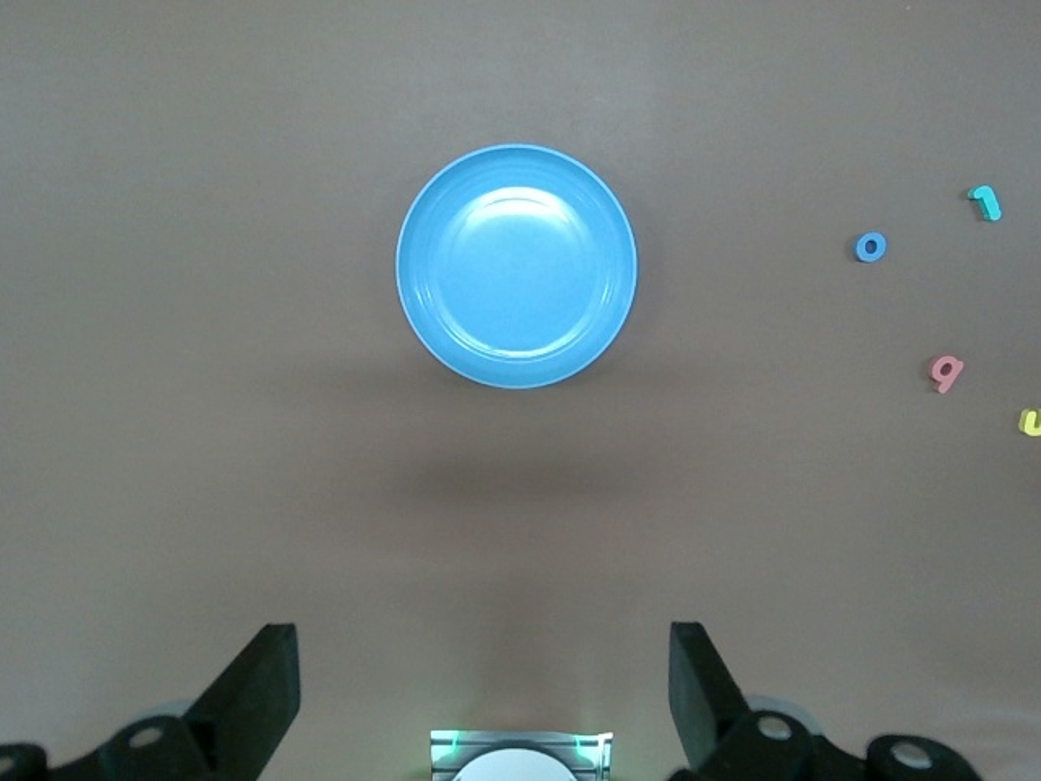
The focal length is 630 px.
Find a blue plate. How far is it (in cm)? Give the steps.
Position in the image: (514, 244)
Endpoints: (517, 145), (517, 388)
Apparent size = 388 - 145 = 243 px
Physical size: about 19.7 cm
Distance from the camera = focal length * physical size / apparent size = 630 * 19.7 / 243 = 51.1 cm
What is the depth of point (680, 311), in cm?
55.1
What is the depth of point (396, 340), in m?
0.556
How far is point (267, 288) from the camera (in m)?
0.543
